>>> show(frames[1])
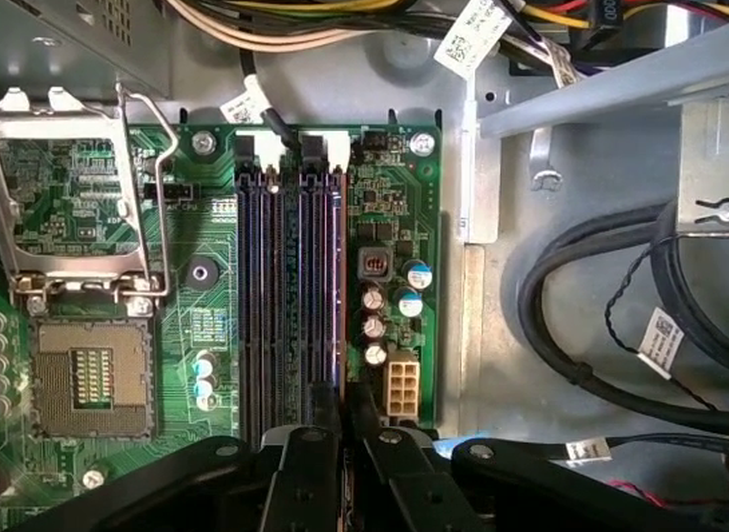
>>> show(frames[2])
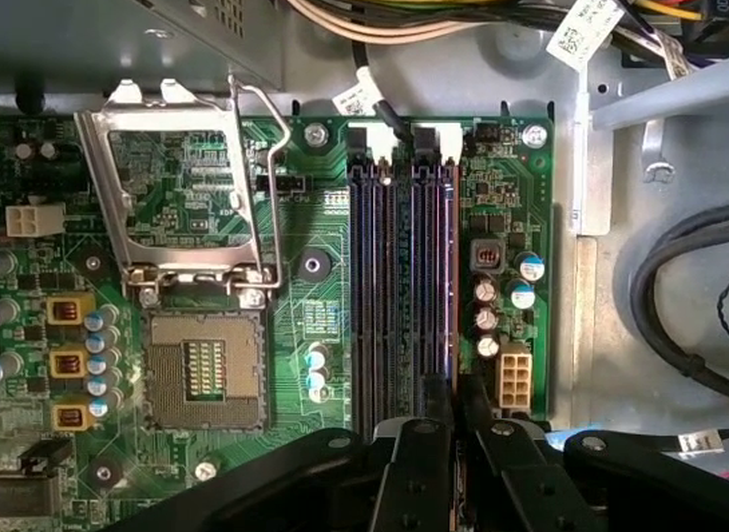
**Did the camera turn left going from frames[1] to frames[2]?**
Yes.

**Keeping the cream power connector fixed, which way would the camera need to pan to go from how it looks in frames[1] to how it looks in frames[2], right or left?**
Left.

